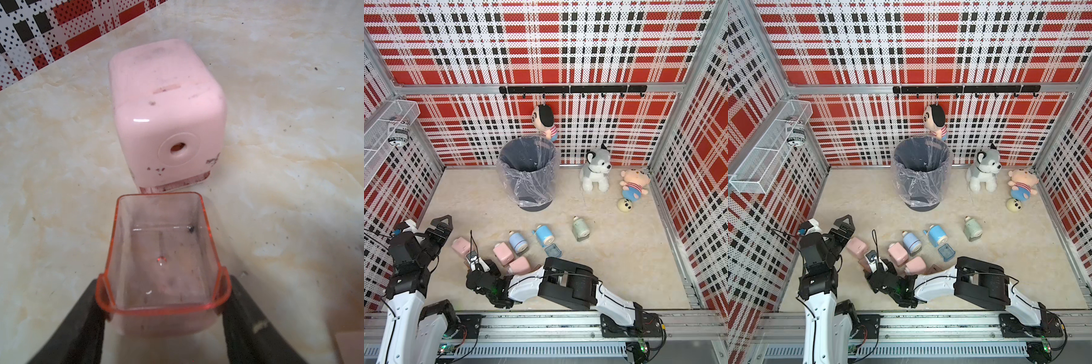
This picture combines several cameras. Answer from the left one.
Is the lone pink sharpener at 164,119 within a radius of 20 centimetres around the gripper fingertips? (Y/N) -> Y
